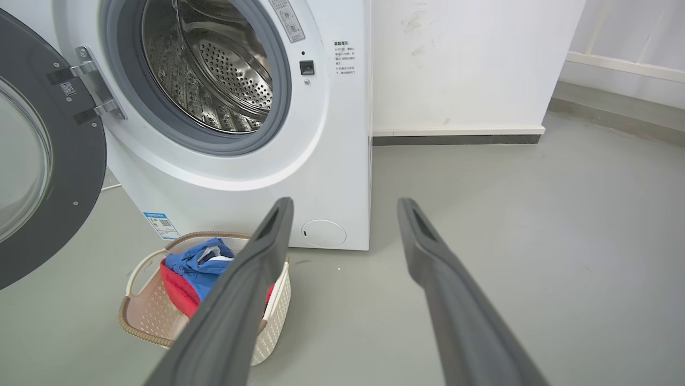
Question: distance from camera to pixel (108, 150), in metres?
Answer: About 0.571m.

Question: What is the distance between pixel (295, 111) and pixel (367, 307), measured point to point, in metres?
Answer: About 0.455m.

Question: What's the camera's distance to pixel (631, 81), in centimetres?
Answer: About 112.9cm.

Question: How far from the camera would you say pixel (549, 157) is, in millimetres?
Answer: About 991mm.

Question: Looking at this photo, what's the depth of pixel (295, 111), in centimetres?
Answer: About 47.8cm.

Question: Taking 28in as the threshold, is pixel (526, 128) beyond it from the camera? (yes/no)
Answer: Yes.

